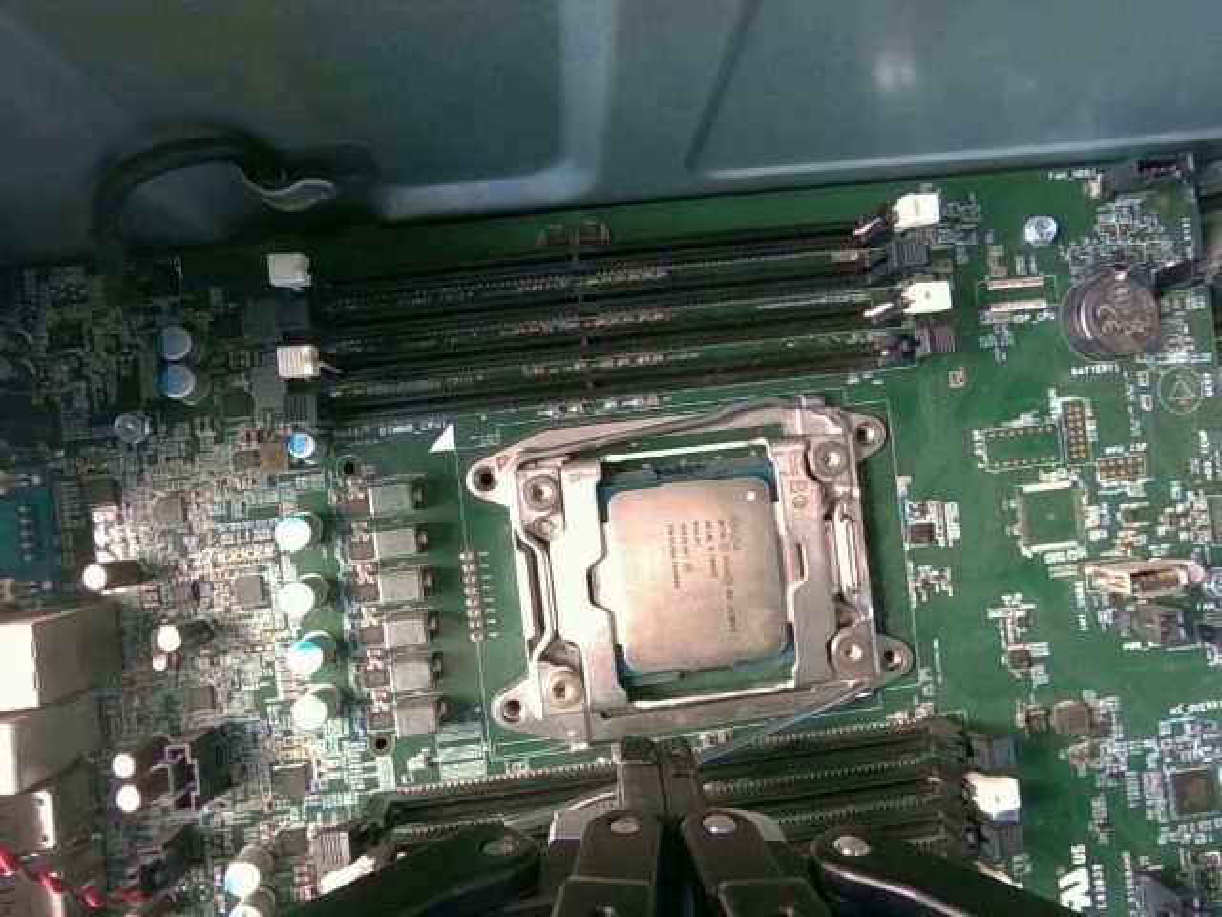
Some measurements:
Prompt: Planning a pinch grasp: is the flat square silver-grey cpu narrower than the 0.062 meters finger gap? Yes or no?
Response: Yes

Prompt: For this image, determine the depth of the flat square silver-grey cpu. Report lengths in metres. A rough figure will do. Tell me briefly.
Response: That's 0.18 meters.

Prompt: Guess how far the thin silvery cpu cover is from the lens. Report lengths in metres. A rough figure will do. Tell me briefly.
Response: The thin silvery cpu cover sits about 0.18 meters away.

